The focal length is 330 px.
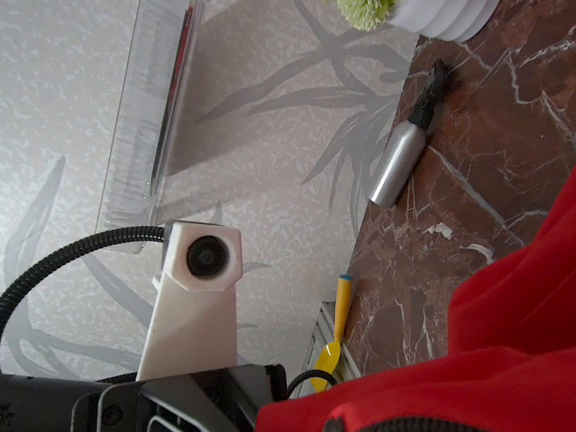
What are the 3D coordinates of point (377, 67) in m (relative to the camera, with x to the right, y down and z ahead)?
(0.163, -0.247, 0.599)

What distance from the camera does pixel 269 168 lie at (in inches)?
24.22

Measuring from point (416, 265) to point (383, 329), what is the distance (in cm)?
10.3

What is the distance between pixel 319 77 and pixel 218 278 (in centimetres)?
49.3

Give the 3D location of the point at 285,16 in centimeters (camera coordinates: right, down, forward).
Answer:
(0.2, -29.7, 56.6)

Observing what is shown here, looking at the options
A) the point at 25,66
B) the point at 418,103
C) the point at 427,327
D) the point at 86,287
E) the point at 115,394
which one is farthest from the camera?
the point at 86,287

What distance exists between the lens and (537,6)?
306 millimetres

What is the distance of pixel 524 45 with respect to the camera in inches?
12.24

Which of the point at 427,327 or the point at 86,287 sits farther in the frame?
the point at 86,287

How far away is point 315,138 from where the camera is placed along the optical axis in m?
0.614

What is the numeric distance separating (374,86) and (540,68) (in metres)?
0.339

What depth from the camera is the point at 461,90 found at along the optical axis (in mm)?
394

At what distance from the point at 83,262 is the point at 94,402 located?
20.38 inches

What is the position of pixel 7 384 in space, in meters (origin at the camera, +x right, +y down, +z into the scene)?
(-0.153, 0.089, 0.206)

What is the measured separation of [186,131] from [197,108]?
3.8 centimetres

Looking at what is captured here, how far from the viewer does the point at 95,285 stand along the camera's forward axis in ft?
2.038

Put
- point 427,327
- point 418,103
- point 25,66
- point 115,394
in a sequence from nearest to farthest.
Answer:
point 115,394
point 427,327
point 418,103
point 25,66

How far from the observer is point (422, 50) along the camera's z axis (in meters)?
0.509

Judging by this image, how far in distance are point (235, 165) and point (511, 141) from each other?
0.431 meters

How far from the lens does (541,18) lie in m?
0.298

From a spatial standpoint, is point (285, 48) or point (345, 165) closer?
point (285, 48)

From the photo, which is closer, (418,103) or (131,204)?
(418,103)

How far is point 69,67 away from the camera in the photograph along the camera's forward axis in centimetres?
54.7
